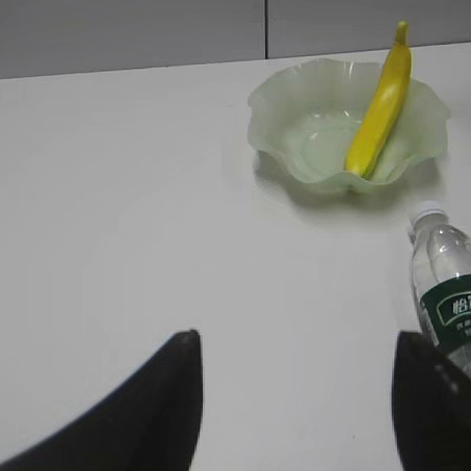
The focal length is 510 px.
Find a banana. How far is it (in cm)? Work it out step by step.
Pixel: (387, 101)
Endpoints: (374, 95), (401, 106)
Size in the image = √((401 - 374)² + (106 - 95)²) = 29 px
Physical size ≈ 3.1 cm
Depth = focal length × physical size / size in the image = 510 × 3.1 / 29 = 54.5 cm
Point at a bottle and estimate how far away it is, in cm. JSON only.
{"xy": [468, 317], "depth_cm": 36.3}
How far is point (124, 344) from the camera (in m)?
0.398
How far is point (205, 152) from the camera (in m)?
0.564
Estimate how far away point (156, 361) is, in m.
0.100
